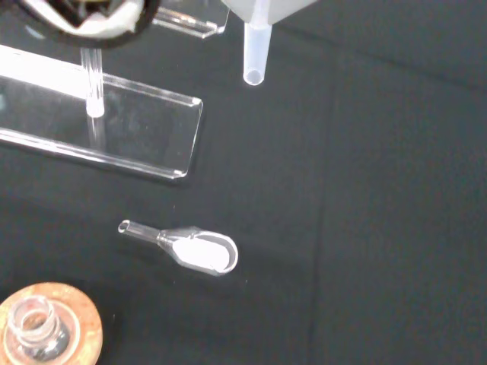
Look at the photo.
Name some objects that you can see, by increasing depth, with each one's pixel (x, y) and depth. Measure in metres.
- clear glass scoop: [214, 254]; 0.421 m
- clear acrylic stand: [49, 105]; 0.454 m
- clear acrylic stand: [202, 19]; 0.554 m

